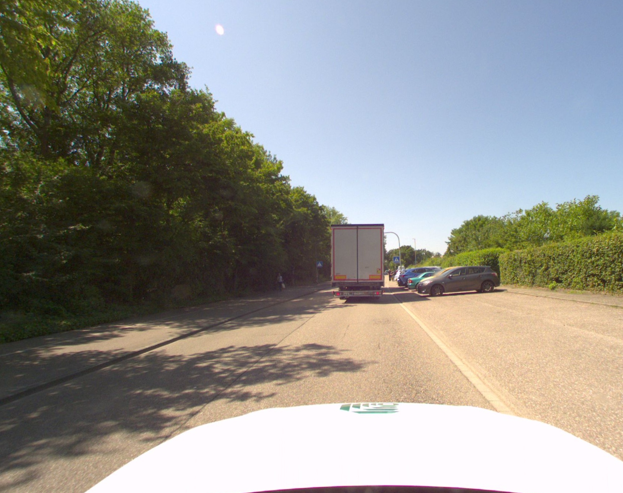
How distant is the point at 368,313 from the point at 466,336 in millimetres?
6099

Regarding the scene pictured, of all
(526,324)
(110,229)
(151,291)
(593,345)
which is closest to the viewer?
(593,345)

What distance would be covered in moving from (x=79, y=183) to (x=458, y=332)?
605 inches

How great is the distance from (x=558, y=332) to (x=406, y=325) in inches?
151

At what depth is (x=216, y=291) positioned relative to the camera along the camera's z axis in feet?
82.0

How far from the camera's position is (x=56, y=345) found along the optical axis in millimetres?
9801

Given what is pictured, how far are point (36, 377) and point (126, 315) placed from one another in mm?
8465

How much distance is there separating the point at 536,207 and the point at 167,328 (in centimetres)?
1898

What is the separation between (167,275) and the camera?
19.7 m

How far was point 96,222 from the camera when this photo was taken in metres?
15.6

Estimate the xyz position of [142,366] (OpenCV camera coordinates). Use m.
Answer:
(-3.18, 2.30, 7.45)

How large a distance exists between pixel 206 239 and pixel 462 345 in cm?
2157

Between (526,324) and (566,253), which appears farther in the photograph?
(566,253)

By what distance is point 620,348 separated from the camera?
16.9ft

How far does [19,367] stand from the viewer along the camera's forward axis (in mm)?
7604

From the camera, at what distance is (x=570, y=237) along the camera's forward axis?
15.3m

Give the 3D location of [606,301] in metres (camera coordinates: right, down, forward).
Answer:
(9.54, 1.71, 10.29)

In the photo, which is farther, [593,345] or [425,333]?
[425,333]

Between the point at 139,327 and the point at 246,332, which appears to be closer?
the point at 246,332

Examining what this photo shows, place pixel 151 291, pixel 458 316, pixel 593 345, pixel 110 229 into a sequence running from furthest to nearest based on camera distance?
pixel 151 291
pixel 110 229
pixel 458 316
pixel 593 345

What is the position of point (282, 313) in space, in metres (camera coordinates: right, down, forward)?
(-1.10, 2.80, 15.37)

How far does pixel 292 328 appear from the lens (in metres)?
10.7

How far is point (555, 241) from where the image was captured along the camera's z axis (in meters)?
18.5
